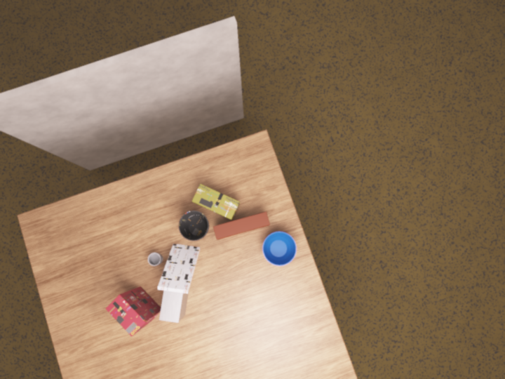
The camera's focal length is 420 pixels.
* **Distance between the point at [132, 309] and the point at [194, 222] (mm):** 294 millimeters
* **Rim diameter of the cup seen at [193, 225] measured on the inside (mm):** 74 millimeters
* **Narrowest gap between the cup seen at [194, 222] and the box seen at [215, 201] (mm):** 18 millimeters
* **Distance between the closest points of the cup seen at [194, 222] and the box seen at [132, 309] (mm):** 180 millimeters
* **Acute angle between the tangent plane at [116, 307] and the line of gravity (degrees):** 90 deg
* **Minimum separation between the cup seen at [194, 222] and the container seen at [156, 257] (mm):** 85 millimeters
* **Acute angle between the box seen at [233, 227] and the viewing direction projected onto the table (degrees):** 75 deg
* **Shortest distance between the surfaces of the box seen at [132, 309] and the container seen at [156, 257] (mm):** 67 millimeters
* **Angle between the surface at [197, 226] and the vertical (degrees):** 90 deg
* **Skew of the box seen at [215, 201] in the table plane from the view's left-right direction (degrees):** 25 deg
